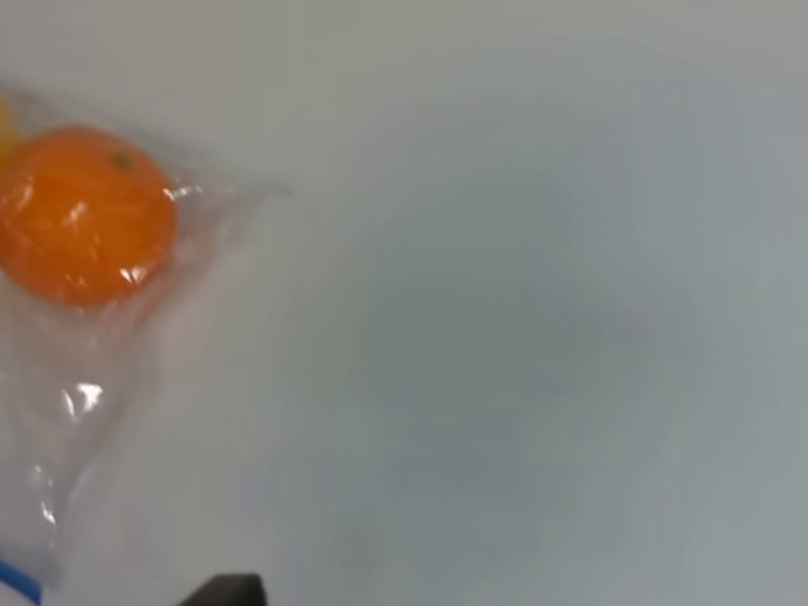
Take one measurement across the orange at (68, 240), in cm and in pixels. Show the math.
True size ≈ 7.5 cm
Edges: (37, 295), (125, 142)
Size in pixels = √((125 − 37)² + (295 − 142)²) = 177 px
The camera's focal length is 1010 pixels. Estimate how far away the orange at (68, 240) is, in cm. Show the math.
Distance from the camera = focal length × true size ÷ size in pixels = 1010 × 7.5 ÷ 177 = 42.8 cm
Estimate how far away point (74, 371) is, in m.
0.442
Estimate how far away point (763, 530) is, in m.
0.420
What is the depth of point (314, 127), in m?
0.520
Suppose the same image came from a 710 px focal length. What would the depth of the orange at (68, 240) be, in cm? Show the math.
Distance from the camera = focal length × true size ÷ size in pixels = 710 × 7.5 ÷ 177 = 30.1 cm
